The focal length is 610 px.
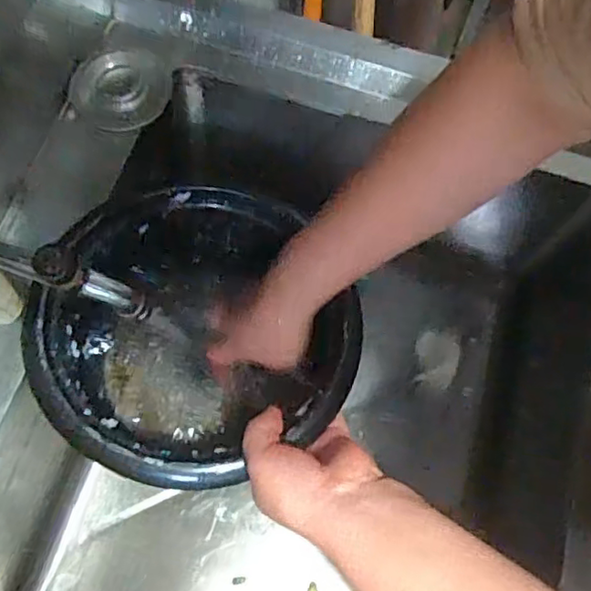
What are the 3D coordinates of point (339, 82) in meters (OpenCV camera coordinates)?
(0.039, -0.188, 0.539)

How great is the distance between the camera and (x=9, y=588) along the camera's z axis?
0.569 m

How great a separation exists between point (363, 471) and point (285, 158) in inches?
12.88

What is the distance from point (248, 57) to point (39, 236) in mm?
237

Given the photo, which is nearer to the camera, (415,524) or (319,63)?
(415,524)

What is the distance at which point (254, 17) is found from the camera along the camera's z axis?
538mm

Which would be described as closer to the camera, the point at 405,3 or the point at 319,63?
the point at 319,63

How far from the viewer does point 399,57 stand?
531 mm

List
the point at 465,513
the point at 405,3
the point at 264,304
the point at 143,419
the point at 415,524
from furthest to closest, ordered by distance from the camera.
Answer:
1. the point at 405,3
2. the point at 465,513
3. the point at 143,419
4. the point at 264,304
5. the point at 415,524

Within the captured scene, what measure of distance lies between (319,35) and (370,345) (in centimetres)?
34.2

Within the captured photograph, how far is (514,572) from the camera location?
0.313 m

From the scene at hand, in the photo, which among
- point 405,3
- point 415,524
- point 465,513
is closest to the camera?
point 415,524

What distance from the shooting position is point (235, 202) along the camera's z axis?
19.89 inches

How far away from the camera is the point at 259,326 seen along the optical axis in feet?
1.514

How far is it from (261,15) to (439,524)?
436mm

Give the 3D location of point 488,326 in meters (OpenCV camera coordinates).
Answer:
(0.223, 0.036, 0.705)

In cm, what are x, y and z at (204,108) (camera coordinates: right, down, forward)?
(-8.5, -17.6, 57.3)

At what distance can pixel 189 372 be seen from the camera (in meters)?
0.521

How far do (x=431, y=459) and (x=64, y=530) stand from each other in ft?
1.246

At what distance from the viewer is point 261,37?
0.537 metres

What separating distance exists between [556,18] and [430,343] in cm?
45.5

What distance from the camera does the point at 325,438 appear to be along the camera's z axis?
0.425 metres

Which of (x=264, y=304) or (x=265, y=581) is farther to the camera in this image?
(x=265, y=581)
